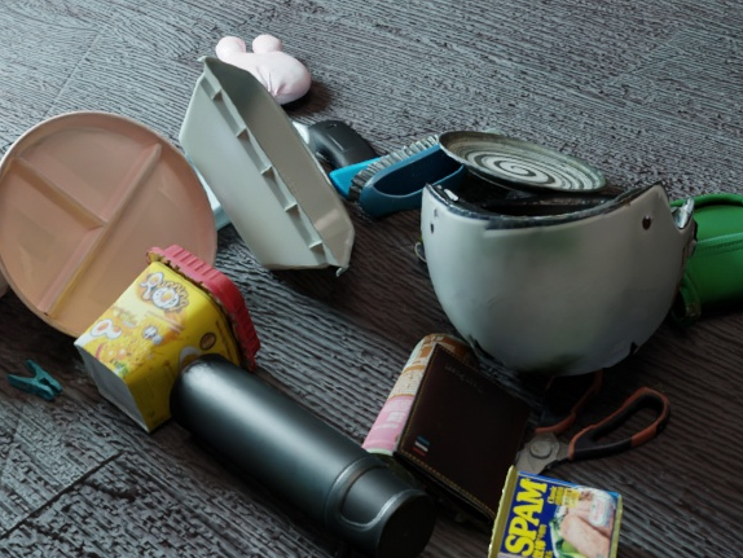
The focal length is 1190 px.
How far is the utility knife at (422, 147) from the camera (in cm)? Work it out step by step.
Opposite edges: (334, 185), (497, 127)
Real size across the line of sight ≈ 19.0 cm
Size in pixels = √((497 - 334)² + (185 - 127)²) = 173 px
Depth = focal length × real size / size in pixels = 1190 × 19.0 / 173 = 130.7 cm
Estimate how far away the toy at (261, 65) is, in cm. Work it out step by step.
Opposite edges: (223, 36), (304, 96)
Real size across the line of sight ≈ 12.6 cm
Size in pixels = √((304 - 223)² + (96 - 36)²) = 101 px
Depth = focal length × real size / size in pixels = 1190 × 12.6 / 101 = 148.5 cm
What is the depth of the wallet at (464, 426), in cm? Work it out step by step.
Opposite edges: (436, 345), (488, 529)
Real size across the line of sight ≈ 14.8 cm
Size in pixels = √((488 - 436)² + (529 - 345)²) = 191 px
Depth = focal length × real size / size in pixels = 1190 × 14.8 / 191 = 92.2 cm
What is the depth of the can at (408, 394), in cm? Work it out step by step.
Opposite edges: (458, 340), (363, 447)
Real size across the line of sight ≈ 11.6 cm
Size in pixels = √((458 - 363)² + (447 - 340)²) = 143 px
Depth = focal length × real size / size in pixels = 1190 × 11.6 / 143 = 96.5 cm
